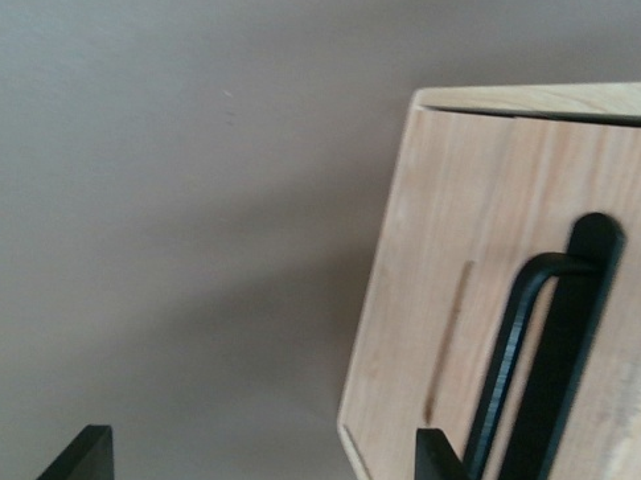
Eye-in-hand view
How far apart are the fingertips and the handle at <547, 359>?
About 0.149 meters
